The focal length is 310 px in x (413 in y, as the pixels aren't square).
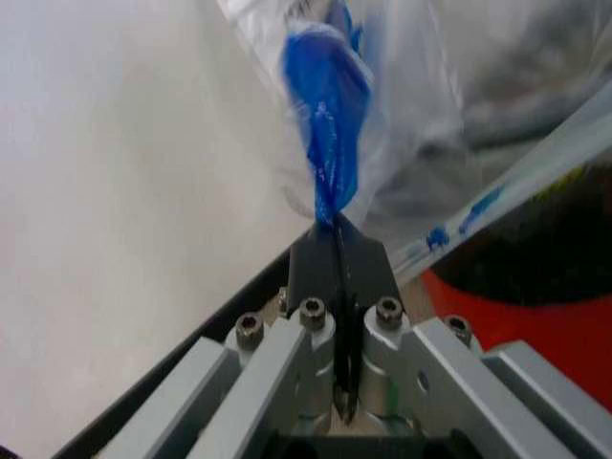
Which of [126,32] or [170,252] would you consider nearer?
[126,32]

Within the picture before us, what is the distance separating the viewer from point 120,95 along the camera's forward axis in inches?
16.36

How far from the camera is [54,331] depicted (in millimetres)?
502

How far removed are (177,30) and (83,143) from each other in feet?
0.57

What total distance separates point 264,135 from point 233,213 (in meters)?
0.11

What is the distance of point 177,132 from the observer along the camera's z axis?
44.9 cm

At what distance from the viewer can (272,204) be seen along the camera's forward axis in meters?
0.52

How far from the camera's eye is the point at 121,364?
1.815ft

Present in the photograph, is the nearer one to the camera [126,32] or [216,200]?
[126,32]

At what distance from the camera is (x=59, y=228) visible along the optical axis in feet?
1.48

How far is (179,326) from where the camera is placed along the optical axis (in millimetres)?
555

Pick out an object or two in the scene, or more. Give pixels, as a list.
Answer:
- blue handle (330, 144)

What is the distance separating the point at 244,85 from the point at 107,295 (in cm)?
33.6

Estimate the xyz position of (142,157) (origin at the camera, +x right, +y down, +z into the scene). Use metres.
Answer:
(-0.232, -0.082, 0.448)

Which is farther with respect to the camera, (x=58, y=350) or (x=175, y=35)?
(x=58, y=350)

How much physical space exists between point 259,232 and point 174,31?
0.836ft

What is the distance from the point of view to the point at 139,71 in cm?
41.2

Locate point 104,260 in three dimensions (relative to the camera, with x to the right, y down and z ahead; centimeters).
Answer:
(-31.1, 3.3, 48.3)
